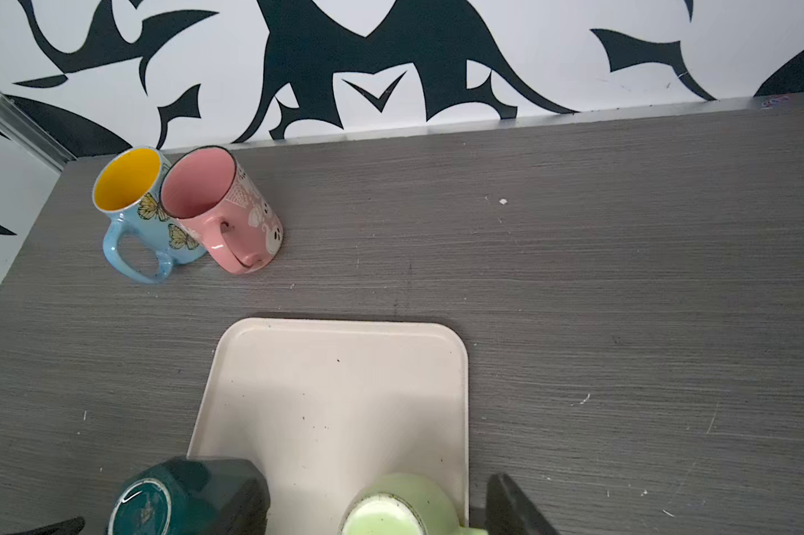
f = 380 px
[request] To set a sponge in the opposite half of the image from the pink mug located at x=248, y=241, should the robot put it in the right or left half?
[reply] right
[request] If the picture were rotated 90 degrees to the right, would the teal handle located at x=117, y=229 sit above or below the pink mug located at x=248, y=241?
[reply] above
[request] Swiping the teal handle located at x=117, y=229 away from the gripper: right or left, from the camera's view?
[reply] left
